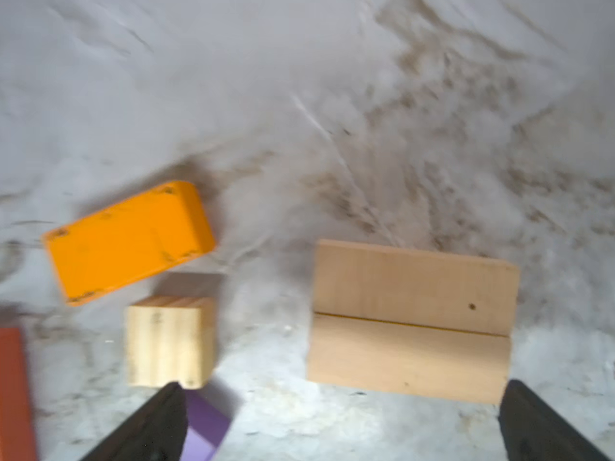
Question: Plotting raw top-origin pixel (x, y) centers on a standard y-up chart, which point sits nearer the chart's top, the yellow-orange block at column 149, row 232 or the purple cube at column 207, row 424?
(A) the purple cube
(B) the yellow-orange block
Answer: A

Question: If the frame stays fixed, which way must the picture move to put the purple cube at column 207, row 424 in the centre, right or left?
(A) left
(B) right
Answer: B

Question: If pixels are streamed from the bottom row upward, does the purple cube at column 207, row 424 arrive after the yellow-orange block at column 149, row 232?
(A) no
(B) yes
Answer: A

